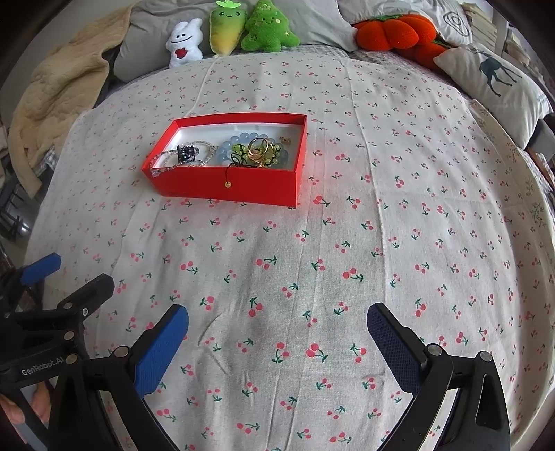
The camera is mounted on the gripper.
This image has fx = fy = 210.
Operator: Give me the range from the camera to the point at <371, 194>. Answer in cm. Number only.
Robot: 22.1
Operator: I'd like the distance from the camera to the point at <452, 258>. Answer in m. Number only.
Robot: 0.181
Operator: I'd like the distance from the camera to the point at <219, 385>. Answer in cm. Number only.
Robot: 14.6
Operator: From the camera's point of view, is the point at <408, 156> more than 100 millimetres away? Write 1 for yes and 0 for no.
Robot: 1
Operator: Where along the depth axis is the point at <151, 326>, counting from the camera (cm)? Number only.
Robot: 17.3
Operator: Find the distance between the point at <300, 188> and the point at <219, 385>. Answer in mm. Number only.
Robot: 214
